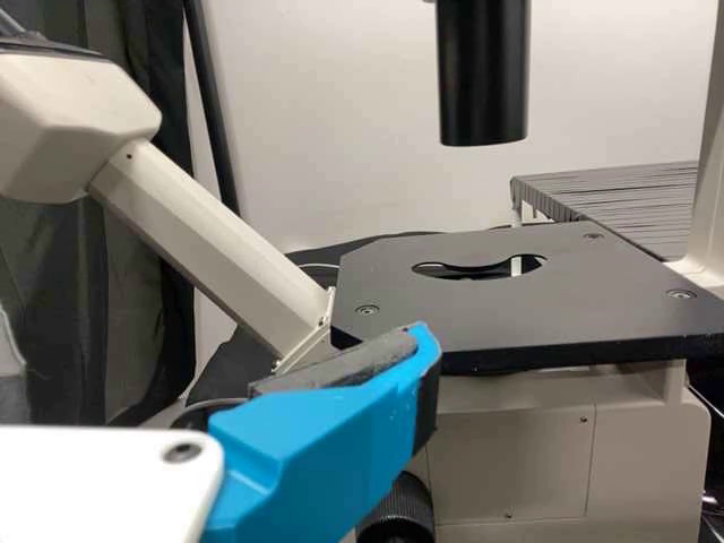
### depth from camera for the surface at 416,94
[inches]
42.5

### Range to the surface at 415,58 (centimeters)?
105.8

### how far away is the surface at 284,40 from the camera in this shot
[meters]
1.058

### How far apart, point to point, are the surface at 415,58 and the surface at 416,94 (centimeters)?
7.1

